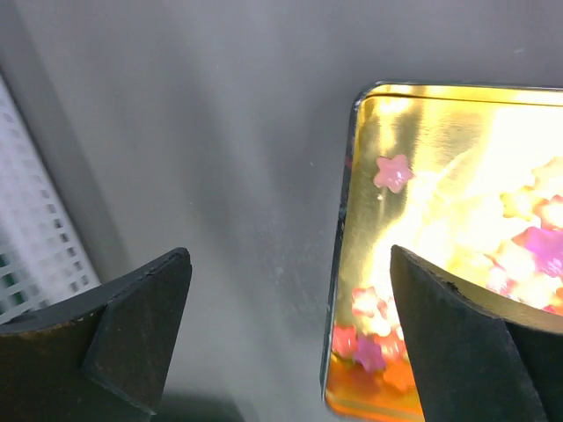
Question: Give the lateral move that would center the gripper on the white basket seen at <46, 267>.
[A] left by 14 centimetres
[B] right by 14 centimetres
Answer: A

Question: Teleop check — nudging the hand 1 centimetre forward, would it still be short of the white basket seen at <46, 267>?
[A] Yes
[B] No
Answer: A

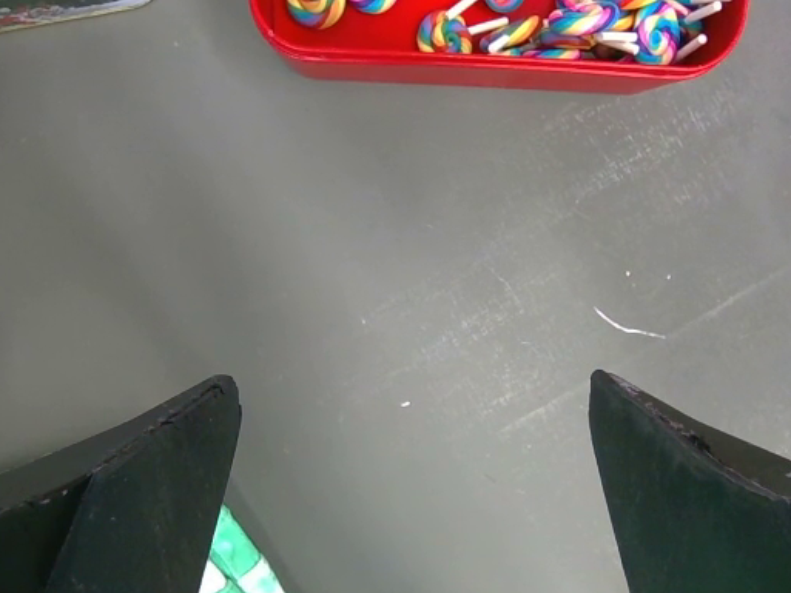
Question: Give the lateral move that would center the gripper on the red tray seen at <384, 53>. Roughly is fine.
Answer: Left by 1 centimetre

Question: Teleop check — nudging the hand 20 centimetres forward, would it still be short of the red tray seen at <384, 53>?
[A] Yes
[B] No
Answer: B

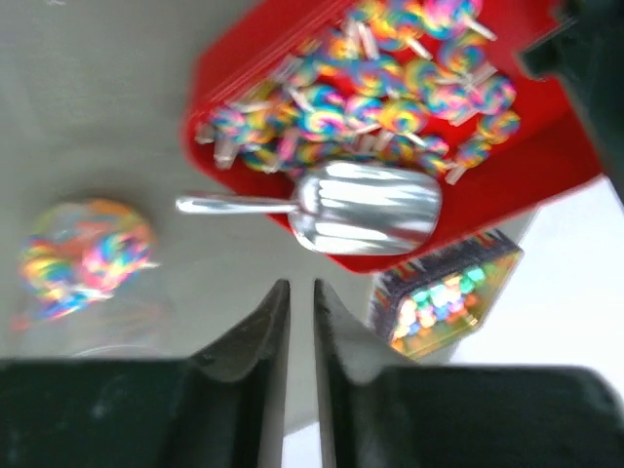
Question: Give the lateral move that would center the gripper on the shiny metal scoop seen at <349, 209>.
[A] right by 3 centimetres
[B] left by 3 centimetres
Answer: A

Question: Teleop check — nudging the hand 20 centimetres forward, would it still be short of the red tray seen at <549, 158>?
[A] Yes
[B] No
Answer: B

